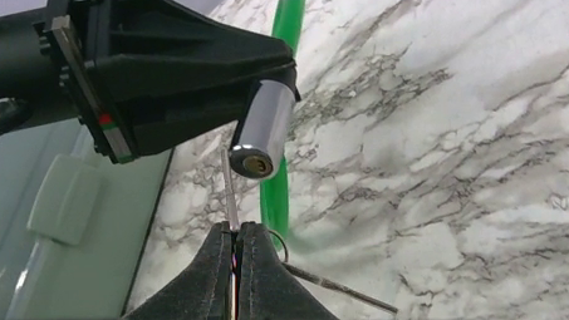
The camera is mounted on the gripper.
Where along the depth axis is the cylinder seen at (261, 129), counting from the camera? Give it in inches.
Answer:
Approximately 7.8 in.
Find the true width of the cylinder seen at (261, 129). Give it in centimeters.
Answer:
2.0 cm
